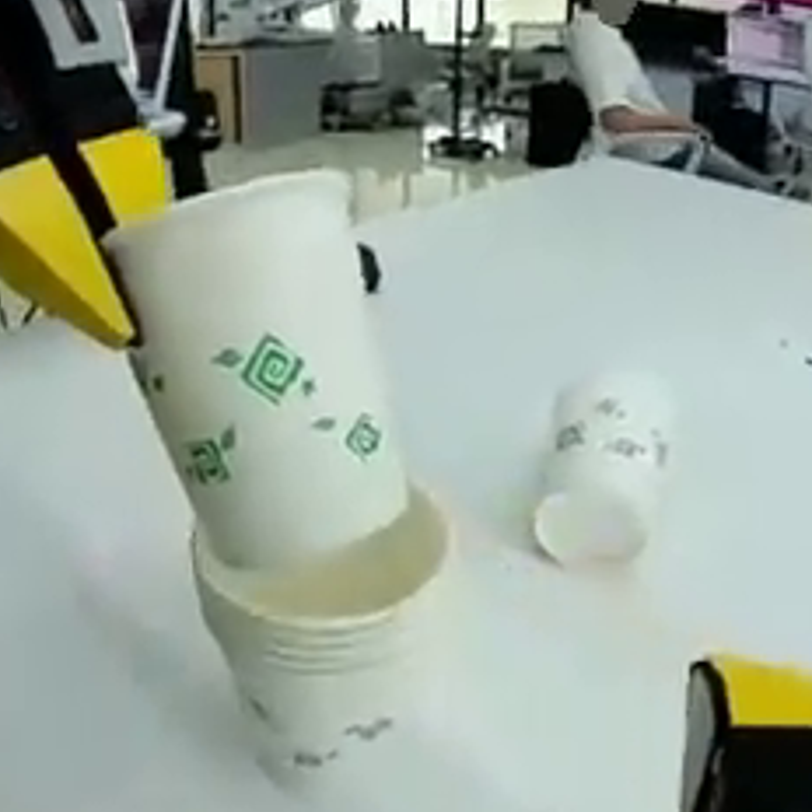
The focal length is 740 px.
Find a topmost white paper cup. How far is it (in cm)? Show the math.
Pixel: (253, 355)
Edges: (147, 402), (375, 349)
Span in pixels = sqrt((375 - 147)**2 + (402 - 349)**2) = 234 px
Real span ~ 5.5 cm
Depth = focal length * real span / span in pixels = 740 * 5.5 / 234 = 17.4 cm
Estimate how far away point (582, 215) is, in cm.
87.2
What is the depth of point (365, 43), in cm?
529.3
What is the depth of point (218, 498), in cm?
17.1
